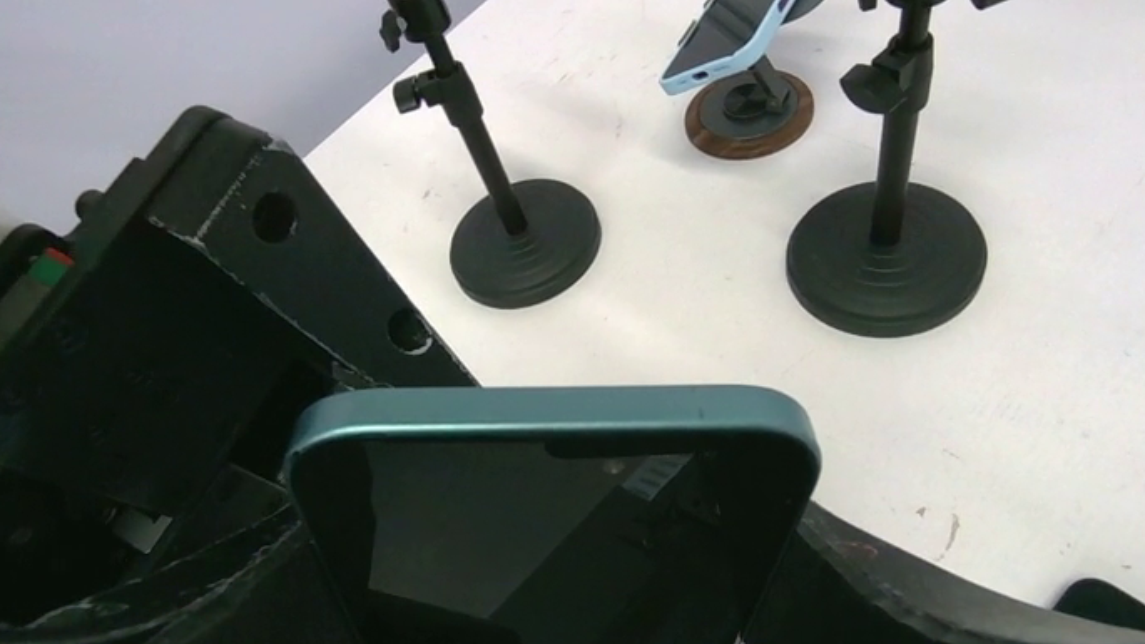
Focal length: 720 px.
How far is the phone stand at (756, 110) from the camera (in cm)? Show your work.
Physical size ≈ 9.2 cm
Endpoints: (694, 143), (807, 85)
Apparent size = √((807 - 694)² + (143 - 85)²) = 127 px
Distance = focal length × physical size / apparent size = 720 × 9.2 / 127 = 52.2 cm
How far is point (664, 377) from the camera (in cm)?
44.5
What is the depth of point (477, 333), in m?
0.50
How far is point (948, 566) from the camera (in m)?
0.34
